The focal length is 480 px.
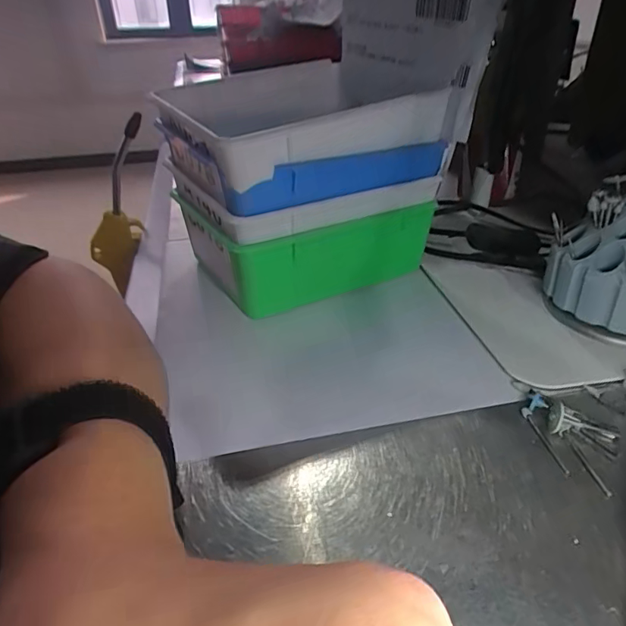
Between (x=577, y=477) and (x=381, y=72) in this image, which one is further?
(x=381, y=72)

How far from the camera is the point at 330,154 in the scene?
0.29 metres

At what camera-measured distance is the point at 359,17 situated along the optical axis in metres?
0.36

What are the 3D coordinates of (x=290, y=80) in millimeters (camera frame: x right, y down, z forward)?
(-19, -202, 417)

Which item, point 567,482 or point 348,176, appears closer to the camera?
point 567,482

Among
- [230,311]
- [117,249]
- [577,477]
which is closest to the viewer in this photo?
[577,477]

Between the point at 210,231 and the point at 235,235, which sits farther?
the point at 210,231

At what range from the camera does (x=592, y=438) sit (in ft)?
0.84

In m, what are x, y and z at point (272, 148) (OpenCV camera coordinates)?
(-0.023, -0.093, 0.273)

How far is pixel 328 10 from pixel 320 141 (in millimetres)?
467

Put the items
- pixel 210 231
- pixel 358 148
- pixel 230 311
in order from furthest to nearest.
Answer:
pixel 230 311 → pixel 210 231 → pixel 358 148

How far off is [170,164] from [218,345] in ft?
0.52

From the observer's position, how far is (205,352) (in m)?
0.43

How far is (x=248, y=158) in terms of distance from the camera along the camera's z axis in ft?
0.93

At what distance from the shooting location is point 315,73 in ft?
1.39

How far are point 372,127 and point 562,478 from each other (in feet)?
0.76

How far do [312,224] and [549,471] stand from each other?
0.20 meters

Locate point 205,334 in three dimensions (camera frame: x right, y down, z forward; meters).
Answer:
(-0.095, 0.019, 0.425)

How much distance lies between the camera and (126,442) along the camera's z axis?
0.16 m

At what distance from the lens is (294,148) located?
0.910 ft

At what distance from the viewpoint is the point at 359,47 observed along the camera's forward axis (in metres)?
0.39
